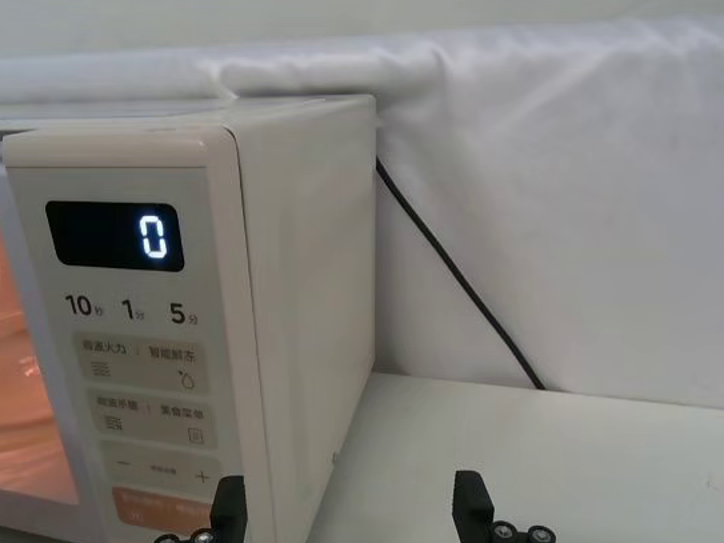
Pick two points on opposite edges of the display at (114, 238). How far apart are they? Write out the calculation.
Real size ≈ 2.4 cm
Endpoints: (113, 266), (116, 202)
Apparent size = √((116 - 113)² + (266 - 202)²) = 64 px
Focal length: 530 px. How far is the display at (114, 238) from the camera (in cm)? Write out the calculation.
Distance = focal length × real size / apparent size = 530 × 2.4 / 64 = 19.9 cm
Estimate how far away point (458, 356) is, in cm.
50.3
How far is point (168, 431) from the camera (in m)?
0.217
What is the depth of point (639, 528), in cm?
33.5
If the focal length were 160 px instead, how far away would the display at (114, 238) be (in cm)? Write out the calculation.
Distance = focal length × real size / apparent size = 160 × 2.4 / 64 = 6.0 cm
